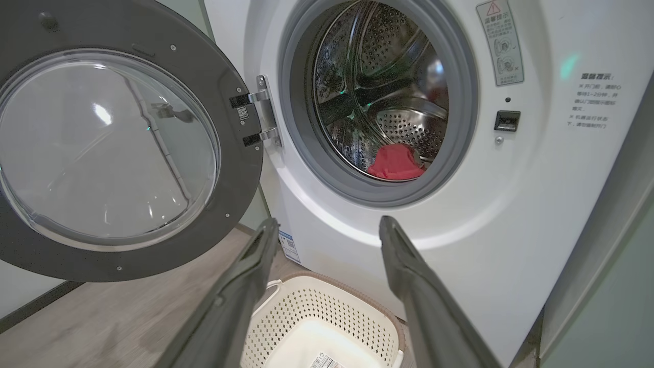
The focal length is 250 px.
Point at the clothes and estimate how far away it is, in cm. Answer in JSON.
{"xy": [396, 163], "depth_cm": 52.9}
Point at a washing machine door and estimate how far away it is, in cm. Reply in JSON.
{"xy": [108, 148], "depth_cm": 36.1}
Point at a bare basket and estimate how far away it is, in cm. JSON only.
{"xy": [327, 312], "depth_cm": 57.7}
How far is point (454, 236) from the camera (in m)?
0.366
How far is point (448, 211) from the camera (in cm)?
36.7
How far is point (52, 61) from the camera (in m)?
0.286
